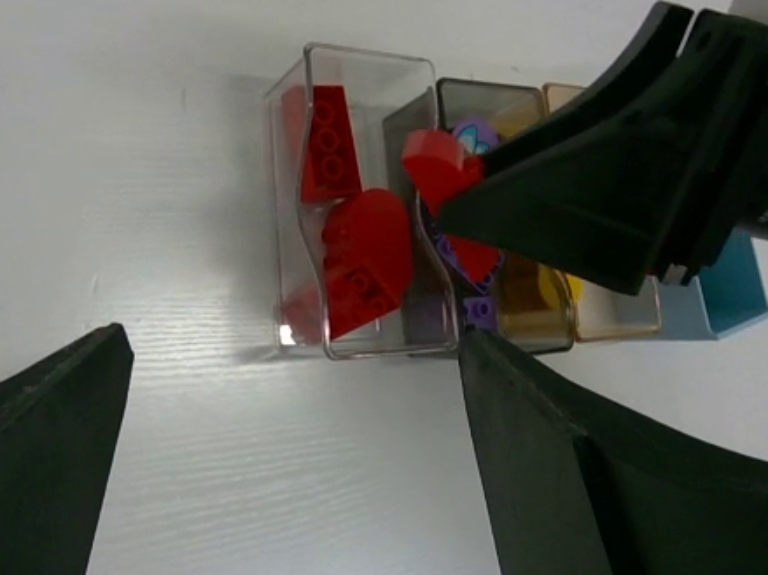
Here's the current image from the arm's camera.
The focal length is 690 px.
Input: Compute the lateral displacement of the red lego @ (329, 175) from the center of the fingertips.
Output: 0.012 meters right
Input: Camera-to-red lego @ (329, 175) range?
(a) 0.205 meters
(b) 0.394 meters
Output: b
